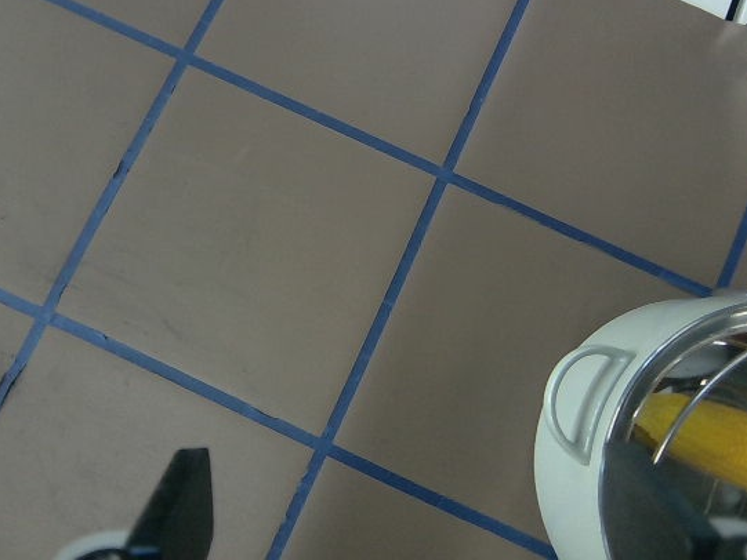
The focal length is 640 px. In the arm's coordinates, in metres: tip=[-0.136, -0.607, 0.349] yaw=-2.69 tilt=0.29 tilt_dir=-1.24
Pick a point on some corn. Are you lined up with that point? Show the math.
Corn: pixel (736, 446)
Where the gripper would land: (353, 383)
Offset right in the picture ≈ 0.246 m
Offset up in the picture ≈ -0.037 m
Picture right, in the arm's axes = (cos(yaw), sin(yaw)) = (cos(-2.69), sin(-2.69)) = (-0.900, -0.436)
Picture up, in the arm's axes = (-sin(yaw), cos(yaw)) = (0.436, -0.900)
Move = offset right × picture right + offset up × picture up = 0.246 × (-0.900, -0.436) + (-0.037) × (0.436, -0.900) = (-0.238, -0.074) m
Goal = tip + move = (-0.136, -0.607) + (-0.238, -0.074) = (-0.374, -0.681) m
Length of the move = √((-0.238)² + (-0.074)²) = 0.249 m
Lined up (within 0.02 m)? 0.249 ≥ 0.02, so no
